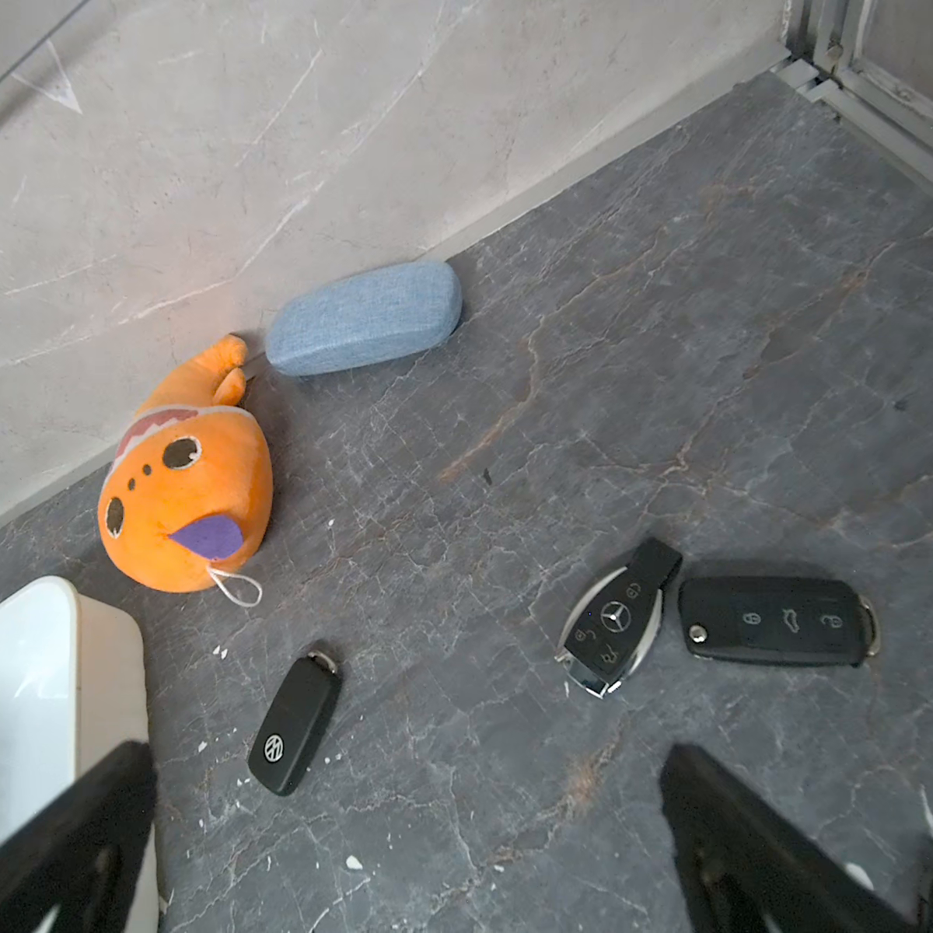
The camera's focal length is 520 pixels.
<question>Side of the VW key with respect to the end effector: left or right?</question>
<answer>Left</answer>
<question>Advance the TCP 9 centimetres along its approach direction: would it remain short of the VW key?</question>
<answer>Yes</answer>
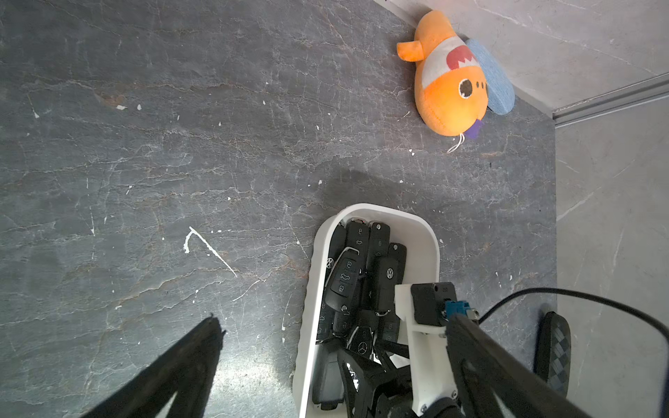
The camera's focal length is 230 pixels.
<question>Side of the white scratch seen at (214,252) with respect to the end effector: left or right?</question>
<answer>Left</answer>
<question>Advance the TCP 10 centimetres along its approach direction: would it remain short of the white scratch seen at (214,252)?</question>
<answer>Yes</answer>
